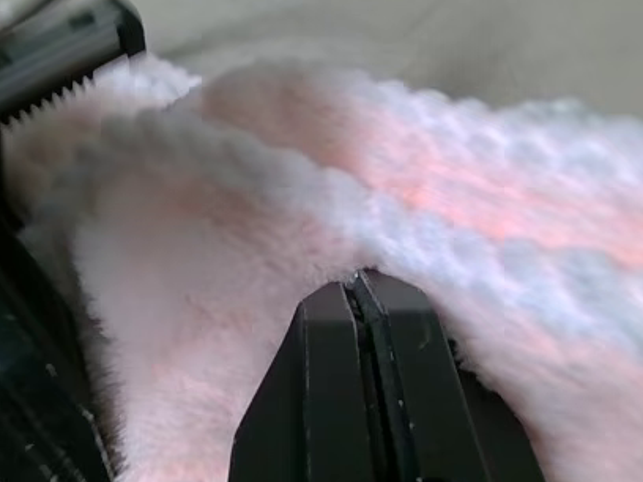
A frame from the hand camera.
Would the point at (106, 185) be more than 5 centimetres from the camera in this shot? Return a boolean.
True

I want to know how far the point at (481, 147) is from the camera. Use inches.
4.0

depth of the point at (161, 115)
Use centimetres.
11.2

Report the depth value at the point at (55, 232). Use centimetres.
10.8

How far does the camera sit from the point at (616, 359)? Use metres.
0.069

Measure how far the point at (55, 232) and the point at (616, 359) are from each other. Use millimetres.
90

